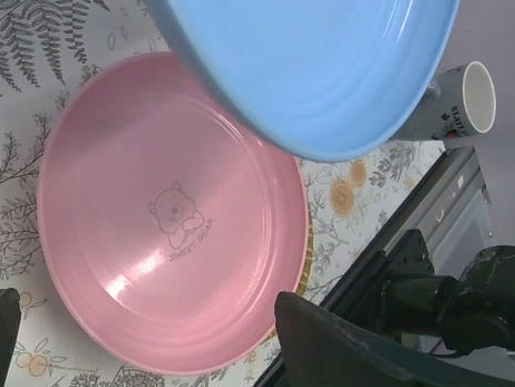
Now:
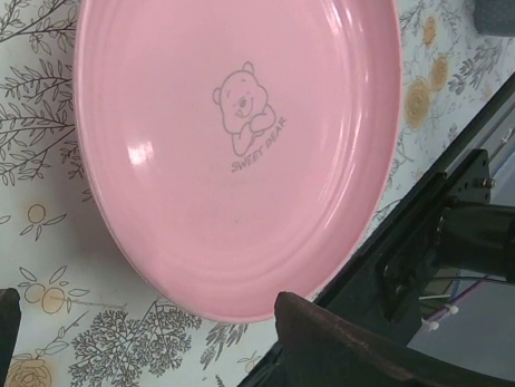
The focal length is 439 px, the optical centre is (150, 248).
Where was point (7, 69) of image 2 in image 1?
[3, 201]
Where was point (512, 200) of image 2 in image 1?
[460, 270]
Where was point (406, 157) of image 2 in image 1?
[340, 240]
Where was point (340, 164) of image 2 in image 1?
[262, 250]
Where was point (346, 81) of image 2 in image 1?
[257, 189]
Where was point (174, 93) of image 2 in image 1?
[120, 208]
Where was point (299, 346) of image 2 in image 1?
on the gripper
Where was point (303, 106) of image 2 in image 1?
[225, 209]
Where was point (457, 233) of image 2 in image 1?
[398, 301]
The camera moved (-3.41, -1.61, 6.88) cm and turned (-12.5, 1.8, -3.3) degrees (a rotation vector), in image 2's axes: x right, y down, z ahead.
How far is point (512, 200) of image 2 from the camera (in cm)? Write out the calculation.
Match in image 1: (460, 270)
Lens distortion: too large to triangulate
Depth ≈ 51.1 cm
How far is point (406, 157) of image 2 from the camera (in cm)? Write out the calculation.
Match in image 1: (340, 240)
Lens distortion: small
With the camera's turn undone = (340, 240) rotated by (12.5, -1.8, 3.3) degrees = (331, 154)
Shift in x = 331 - 406 = -75 px
Pixels from centre = 331 - 150 = 181 px
Depth = (focal length × move right - pixels from centre × move ahead) / shift = (439 × (-3.41) - 181 × 6.88) / (-75) = (-1496.99 - 1245.28) / (-75) = -2742.27 / (-75) = 36.6 cm
